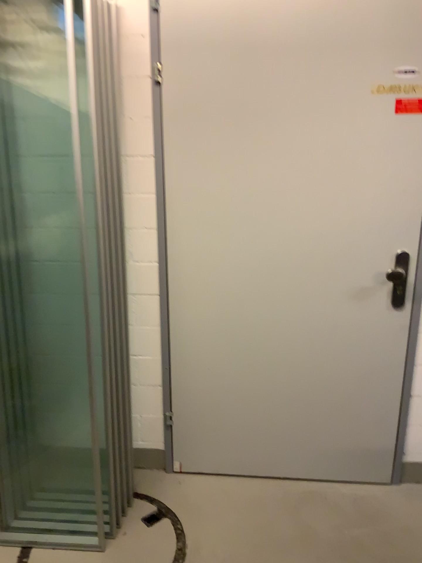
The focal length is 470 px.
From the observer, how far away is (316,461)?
86.7 inches

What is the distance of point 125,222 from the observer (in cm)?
196

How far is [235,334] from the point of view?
2.07 meters

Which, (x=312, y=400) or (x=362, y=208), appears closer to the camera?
(x=362, y=208)

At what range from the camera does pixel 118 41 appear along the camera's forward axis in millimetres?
1800

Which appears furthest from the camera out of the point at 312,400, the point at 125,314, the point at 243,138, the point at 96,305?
the point at 312,400

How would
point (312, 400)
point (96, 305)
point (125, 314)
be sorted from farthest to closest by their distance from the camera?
point (312, 400), point (125, 314), point (96, 305)

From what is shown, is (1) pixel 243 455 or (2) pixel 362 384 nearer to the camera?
(2) pixel 362 384

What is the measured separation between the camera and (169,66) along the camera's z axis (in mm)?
1799

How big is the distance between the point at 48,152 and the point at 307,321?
1.31m

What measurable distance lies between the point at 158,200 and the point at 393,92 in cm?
99

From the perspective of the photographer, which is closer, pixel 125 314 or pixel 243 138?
pixel 243 138

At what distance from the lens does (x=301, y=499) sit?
2.09 metres

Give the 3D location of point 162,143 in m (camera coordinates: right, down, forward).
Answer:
(-0.19, -0.53, 1.88)

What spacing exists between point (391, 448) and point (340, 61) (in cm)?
167

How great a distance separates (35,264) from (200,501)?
129 cm

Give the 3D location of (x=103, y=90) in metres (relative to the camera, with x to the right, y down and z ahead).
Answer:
(-0.39, -0.68, 1.72)

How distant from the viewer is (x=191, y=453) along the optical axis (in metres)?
2.26

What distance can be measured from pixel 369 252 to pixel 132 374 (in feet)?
3.88

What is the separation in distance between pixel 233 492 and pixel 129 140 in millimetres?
1602

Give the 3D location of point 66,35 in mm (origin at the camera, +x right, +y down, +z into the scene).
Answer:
(-477, -794, 1556)

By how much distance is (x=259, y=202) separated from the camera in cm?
191

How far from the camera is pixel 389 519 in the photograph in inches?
78.1
